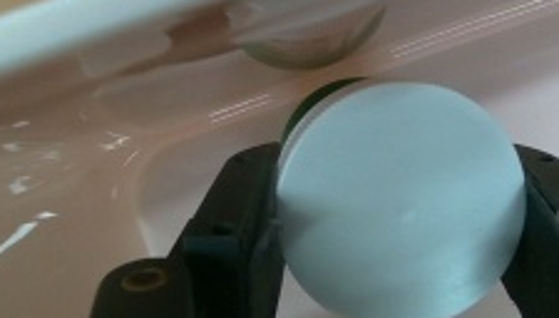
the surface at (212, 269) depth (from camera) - 0.074 metres.
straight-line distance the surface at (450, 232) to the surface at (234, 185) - 0.035 metres.
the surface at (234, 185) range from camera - 0.089 metres.
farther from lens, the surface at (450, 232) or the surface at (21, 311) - The surface at (21, 311).
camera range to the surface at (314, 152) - 0.083 metres.
